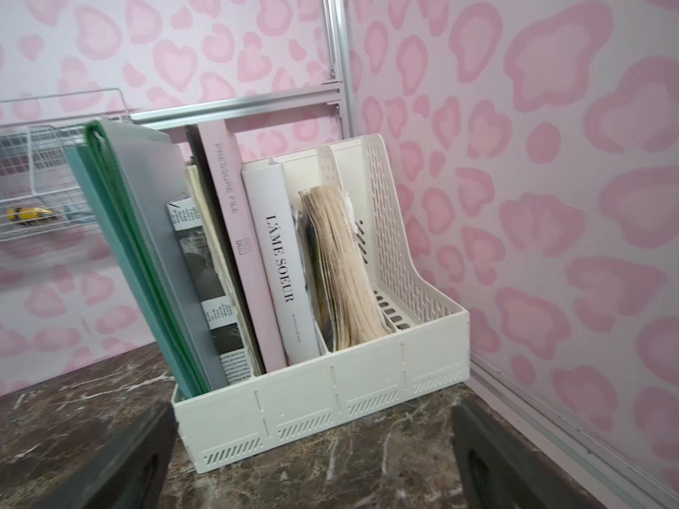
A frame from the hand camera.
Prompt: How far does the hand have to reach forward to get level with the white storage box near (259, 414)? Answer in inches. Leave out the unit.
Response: 5.3

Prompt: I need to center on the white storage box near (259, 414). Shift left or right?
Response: left

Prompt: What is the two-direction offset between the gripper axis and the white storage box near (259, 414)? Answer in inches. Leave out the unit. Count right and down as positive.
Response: -2.1, 7.2

